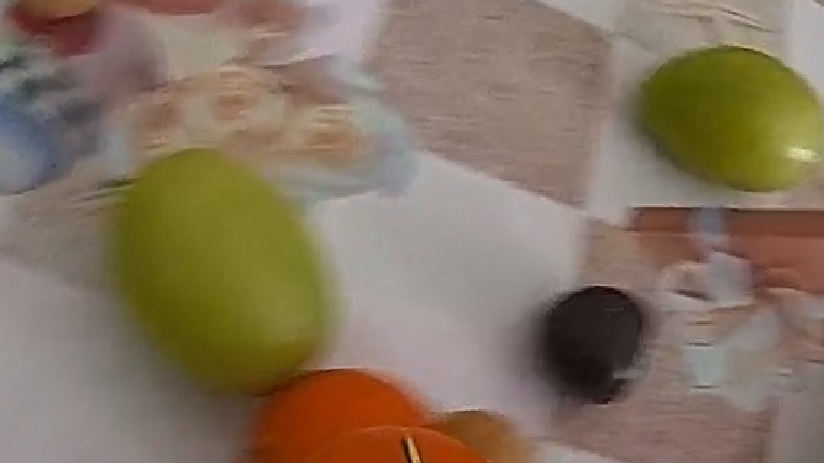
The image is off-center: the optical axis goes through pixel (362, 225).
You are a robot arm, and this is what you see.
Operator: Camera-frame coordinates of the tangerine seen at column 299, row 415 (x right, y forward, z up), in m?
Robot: -0.015, 0.156, -0.025
